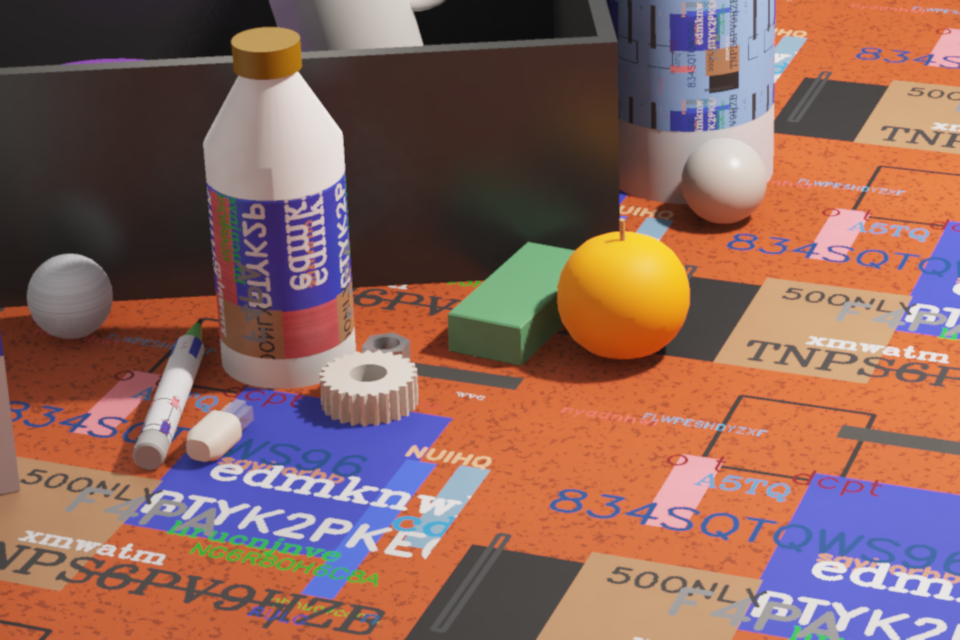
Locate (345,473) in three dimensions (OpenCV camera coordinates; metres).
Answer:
(-0.057, 0.066, 1.196)

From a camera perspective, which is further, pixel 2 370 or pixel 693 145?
pixel 693 145

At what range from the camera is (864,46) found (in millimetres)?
1619

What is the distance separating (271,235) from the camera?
1232mm

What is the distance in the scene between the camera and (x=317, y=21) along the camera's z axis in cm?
140.1

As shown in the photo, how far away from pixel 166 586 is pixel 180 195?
26.8cm

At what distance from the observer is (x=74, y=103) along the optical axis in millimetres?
1306

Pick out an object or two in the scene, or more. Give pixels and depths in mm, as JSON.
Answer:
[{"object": "bottle", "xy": [278, 220], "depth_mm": 1229}, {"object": "box", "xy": [511, 308], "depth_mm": 1286}]

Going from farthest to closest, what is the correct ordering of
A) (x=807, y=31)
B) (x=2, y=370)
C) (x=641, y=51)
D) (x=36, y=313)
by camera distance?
(x=807, y=31)
(x=641, y=51)
(x=36, y=313)
(x=2, y=370)

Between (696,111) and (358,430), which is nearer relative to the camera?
(358,430)

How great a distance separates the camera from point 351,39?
1.407 metres

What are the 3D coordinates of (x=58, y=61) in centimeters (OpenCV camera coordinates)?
(-24.2, -14.8, 160.6)

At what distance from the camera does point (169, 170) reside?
4.344 feet

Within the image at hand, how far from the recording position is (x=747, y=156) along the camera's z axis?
4.555ft

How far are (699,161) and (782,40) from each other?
266mm

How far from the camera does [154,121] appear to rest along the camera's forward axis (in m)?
1.313

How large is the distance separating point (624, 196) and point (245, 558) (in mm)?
385

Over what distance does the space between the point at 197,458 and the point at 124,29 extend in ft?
1.513
